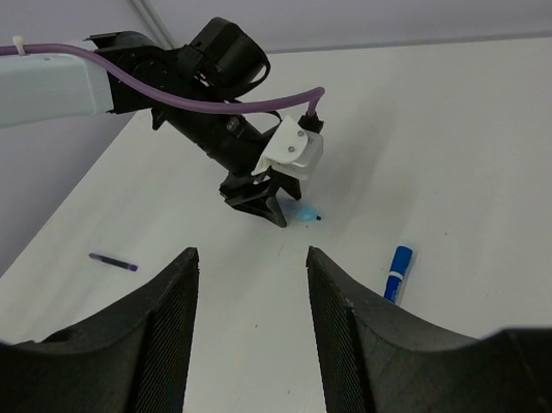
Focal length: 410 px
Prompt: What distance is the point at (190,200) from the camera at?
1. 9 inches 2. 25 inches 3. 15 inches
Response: 2.

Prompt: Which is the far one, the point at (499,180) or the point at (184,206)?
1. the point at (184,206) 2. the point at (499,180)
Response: 1.

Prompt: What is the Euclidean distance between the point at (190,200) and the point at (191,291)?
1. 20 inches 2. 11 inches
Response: 1.

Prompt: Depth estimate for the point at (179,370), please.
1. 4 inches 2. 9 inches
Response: 1.

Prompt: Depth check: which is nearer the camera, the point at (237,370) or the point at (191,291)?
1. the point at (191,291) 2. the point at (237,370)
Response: 1.

